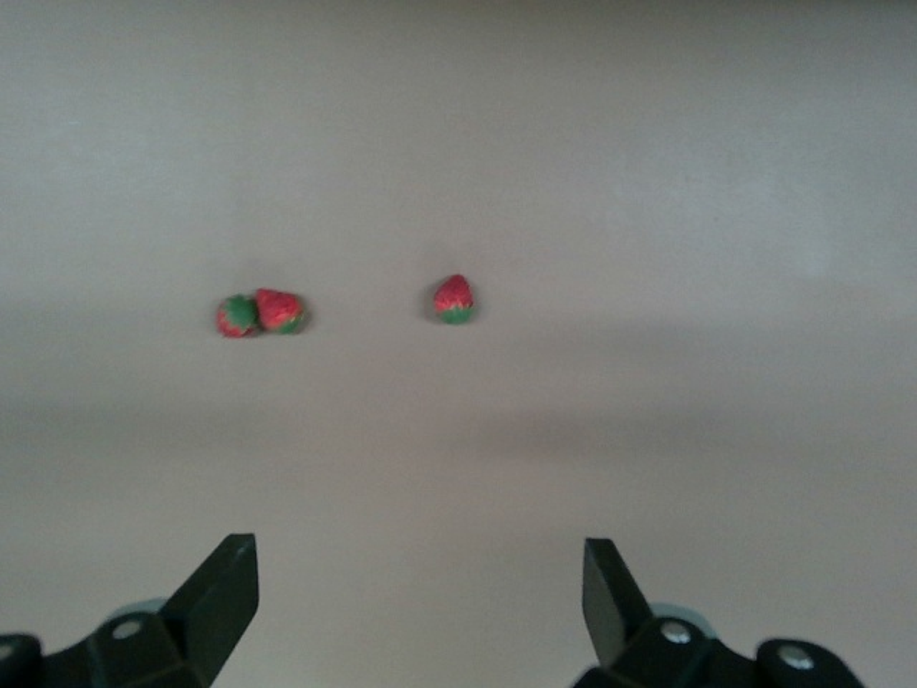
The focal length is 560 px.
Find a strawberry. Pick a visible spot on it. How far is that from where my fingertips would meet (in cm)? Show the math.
Where the fingertips would meet: pixel (425, 548), depth ≈ 16.4 cm
Strawberry: pixel (453, 301), depth ≈ 43.0 cm
Forward = object depth − fingertip depth = 43.0 − 16.4 = 26.6 cm
Right of the fingertips ≈ 0.4 cm
Down from the fingertips ≈ -9.4 cm
Distance = √(forward² + right² + down²) = √(26.6² + 0.4² + (-9.4)²) = 28.2 cm
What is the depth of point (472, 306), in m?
0.437
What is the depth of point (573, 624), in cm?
52.6
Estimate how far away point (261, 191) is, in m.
0.418
